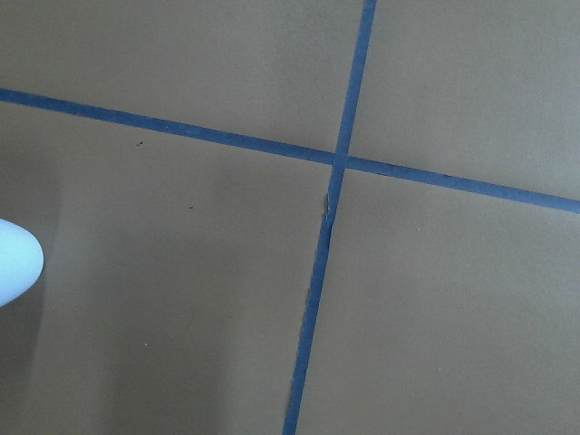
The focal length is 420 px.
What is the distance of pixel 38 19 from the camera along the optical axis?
0.335 m

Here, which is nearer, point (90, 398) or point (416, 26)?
point (90, 398)

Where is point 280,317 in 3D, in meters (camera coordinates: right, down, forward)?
(-0.008, 0.081, 0.333)

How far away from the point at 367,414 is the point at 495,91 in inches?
11.19

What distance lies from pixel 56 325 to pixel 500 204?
1.207 feet

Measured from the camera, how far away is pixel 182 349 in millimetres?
329

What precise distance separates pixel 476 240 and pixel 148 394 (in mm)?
289

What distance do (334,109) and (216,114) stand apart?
9.6 cm

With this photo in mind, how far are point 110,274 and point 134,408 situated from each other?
0.348 feet

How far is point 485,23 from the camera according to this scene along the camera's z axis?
35.0 cm

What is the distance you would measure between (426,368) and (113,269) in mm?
261

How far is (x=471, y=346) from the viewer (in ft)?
1.112

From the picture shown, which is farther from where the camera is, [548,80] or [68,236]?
[548,80]

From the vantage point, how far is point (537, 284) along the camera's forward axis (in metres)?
0.344

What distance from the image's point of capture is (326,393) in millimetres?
332

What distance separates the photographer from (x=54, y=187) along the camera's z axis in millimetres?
330

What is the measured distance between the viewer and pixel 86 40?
33.6cm

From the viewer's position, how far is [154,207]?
1.090ft

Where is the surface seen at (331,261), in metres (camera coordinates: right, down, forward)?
(0.032, 0.036, 0.337)

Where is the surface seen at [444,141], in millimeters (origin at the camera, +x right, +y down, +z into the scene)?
(126, -61, 345)
